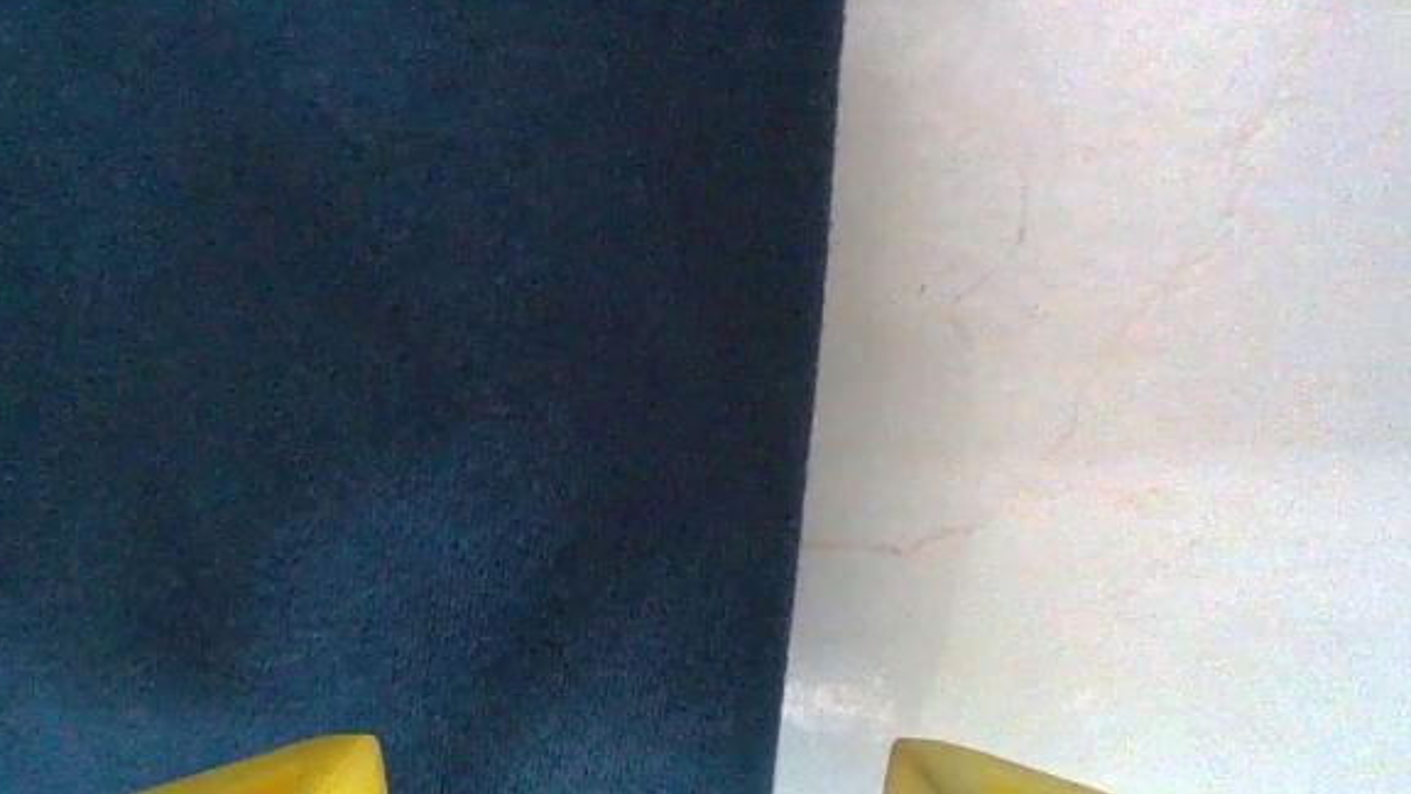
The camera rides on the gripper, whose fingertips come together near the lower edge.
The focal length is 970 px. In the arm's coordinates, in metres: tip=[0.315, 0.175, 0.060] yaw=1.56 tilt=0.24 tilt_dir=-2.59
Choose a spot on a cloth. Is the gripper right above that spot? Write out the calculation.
Cloth: pixel (336, 226)
Spot straight below the gripper: (666, 644)
Offset right in the image ≈ -0.043 m
Offset up in the image ≈ 0.052 m
Image right, in the arm's axes = (cos(yaw), sin(yaw)) = (cos(1.56), sin(1.56)) = (0.011, 1.000)
Image up, in the arm's axes = (-sin(yaw), cos(yaw)) = (-1.000, 0.011)
Move = offset right × image right + offset up × image up = -0.043 × (0.011, 1.000) + 0.052 × (-1.000, 0.011) = (-0.052, -0.042) m
Goal = tip + move = (0.315, 0.175) + (-0.052, -0.042) = (0.263, 0.133) m
Distance to move = √((-0.052)² + (-0.042)²) = 0.067 m
Lined up (within 0.02 m)? 0.067 ≥ 0.02, so no
